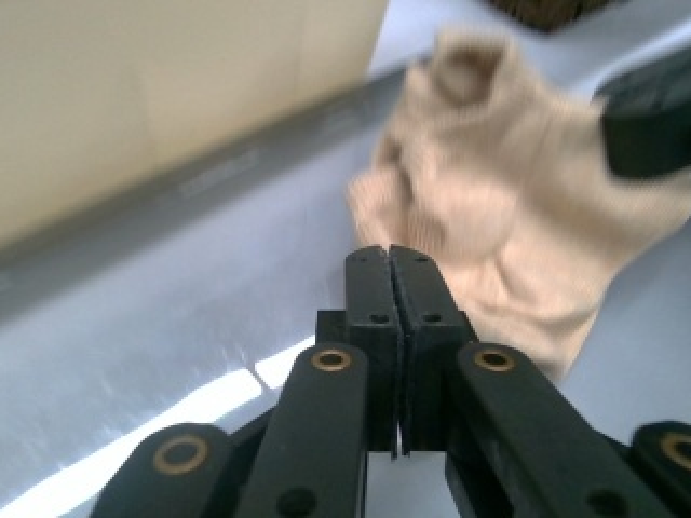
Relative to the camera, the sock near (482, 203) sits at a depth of 5 in.
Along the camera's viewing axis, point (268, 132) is 7 in out.
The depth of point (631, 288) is 6 in.
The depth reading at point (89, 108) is 5 in.
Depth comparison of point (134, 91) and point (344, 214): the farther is point (344, 214).
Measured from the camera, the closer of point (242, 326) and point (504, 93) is point (504, 93).
